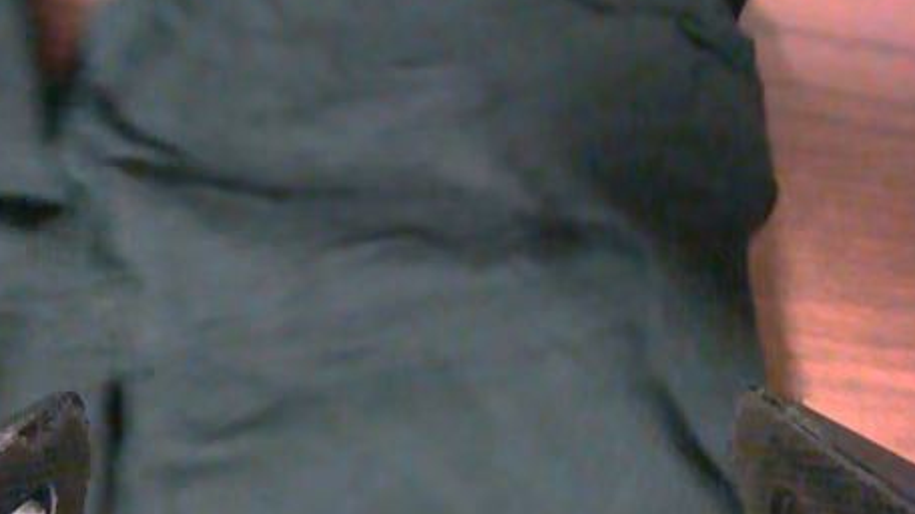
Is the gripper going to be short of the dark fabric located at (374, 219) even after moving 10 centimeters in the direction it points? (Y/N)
Y
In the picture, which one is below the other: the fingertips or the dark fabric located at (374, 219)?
In the picture, the fingertips are below the dark fabric located at (374, 219).
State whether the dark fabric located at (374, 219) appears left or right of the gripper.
Left for the dark fabric located at (374, 219).
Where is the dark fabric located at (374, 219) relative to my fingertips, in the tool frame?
Move the gripper 1.4 centimeters to the left, 4.3 centimeters down and 16.4 centimeters forward.
